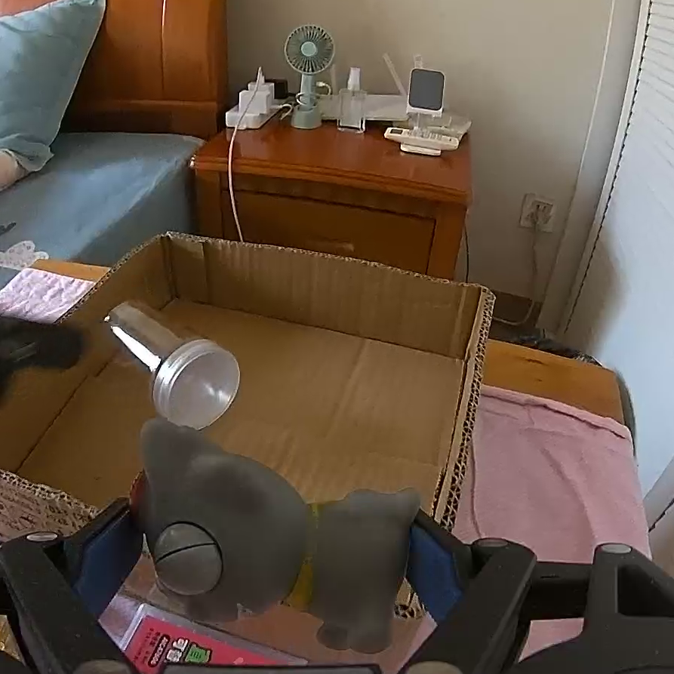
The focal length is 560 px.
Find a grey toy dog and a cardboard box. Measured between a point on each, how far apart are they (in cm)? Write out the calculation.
Grey toy dog: pixel (235, 543), depth ~ 11.2 cm
Cardboard box: pixel (361, 359), depth ~ 39.7 cm
Gap across the image ~ 8.7 cm
Depth gap = 39.7 - 11.2 = 28.5 cm
Straight-line distance = sqrt(gap across the image**2 + depth gap**2) = sqrt(8.7**2 + 28.5**2) = 29.8 cm
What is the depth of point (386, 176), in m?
0.846
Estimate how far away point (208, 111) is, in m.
1.021
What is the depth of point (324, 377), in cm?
38.4
